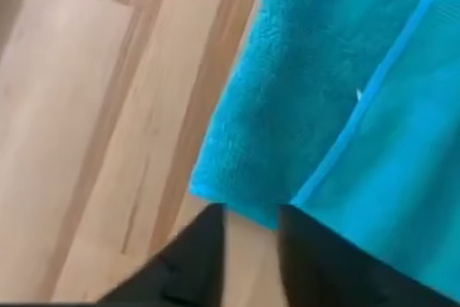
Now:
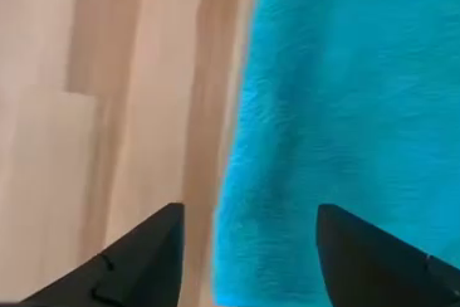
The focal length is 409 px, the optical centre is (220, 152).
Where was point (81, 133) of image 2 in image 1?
[116, 37]
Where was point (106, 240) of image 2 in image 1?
[117, 129]
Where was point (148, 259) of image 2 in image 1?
on the gripper
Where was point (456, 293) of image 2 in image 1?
on the gripper
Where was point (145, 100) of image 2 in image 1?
[173, 15]
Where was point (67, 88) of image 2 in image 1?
out of view
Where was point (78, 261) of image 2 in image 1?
[92, 141]
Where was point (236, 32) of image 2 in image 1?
out of view
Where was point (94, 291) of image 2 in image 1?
on the gripper
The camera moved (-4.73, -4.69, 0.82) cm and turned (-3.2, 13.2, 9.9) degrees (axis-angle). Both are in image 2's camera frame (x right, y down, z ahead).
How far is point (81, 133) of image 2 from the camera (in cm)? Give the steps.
In image 1: (116, 37)
Lens distortion: small
Without the rotation = (116, 37) rotated by (3.2, -13.2, -9.9) degrees = (-19, 30)
Shift in y = 30 - 133 = -103 px
Pixels from centre = 30 - 152 = -122 px
Depth = (focal length * move down - pixels from centre * move ahead) / shift = (409 * (-4.69) - (-122) * 0.82) / (-103) = (-1918.21 - (-100.04)) / (-103) = -1818.17 / (-103) = 17.7 cm
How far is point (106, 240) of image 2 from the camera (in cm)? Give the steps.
In image 1: (117, 129)
Lens distortion: small
Without the rotation = (117, 129) rotated by (3.2, -13.2, -9.9) degrees = (4, 131)
Shift in y = 131 - 240 = -109 px
Pixels from centre = 131 - 152 = -21 px
Depth = (focal length * move down - pixels from centre * move ahead) / shift = (409 * (-4.69) - (-21) * 0.82) / (-109) = (-1918.21 - (-17.22)) / (-109) = -1900.99 / (-109) = 17.4 cm
